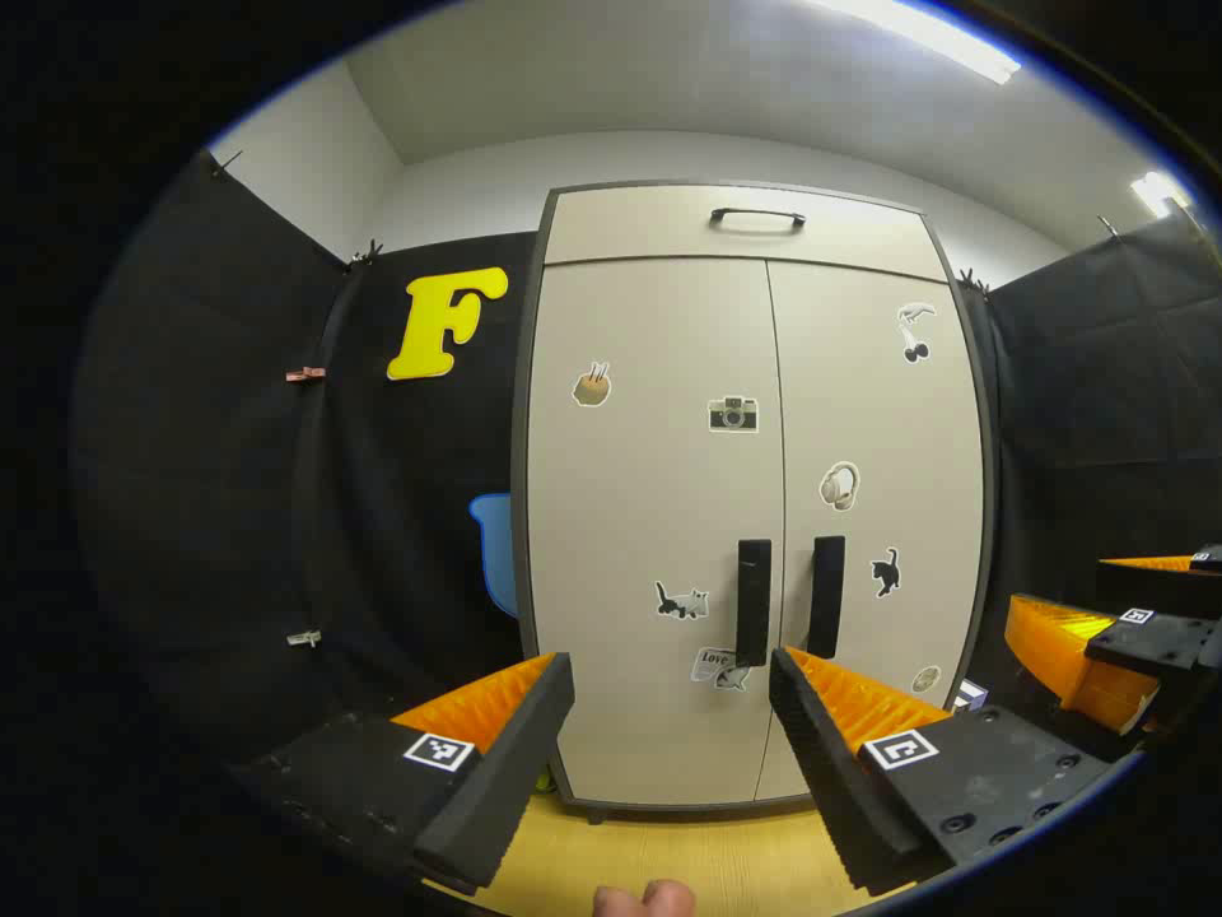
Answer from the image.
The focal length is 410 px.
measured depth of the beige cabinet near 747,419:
39.0 centimeters.
